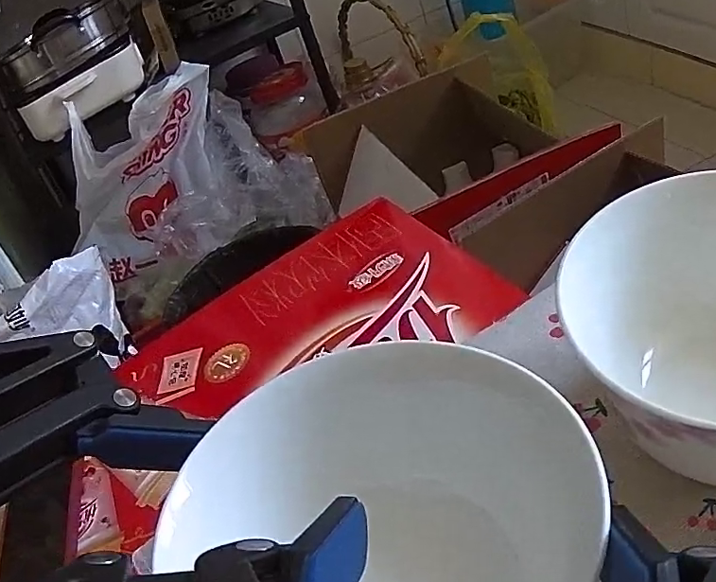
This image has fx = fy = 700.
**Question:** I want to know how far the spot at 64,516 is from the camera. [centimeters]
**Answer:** 45.4 cm

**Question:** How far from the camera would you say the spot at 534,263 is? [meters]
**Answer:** 0.709 m

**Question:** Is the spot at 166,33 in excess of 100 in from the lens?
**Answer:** No

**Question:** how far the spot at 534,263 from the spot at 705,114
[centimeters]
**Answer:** 91.6 cm

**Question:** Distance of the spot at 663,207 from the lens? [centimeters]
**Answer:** 21.3 cm

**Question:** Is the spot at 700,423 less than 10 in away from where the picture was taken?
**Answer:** Yes

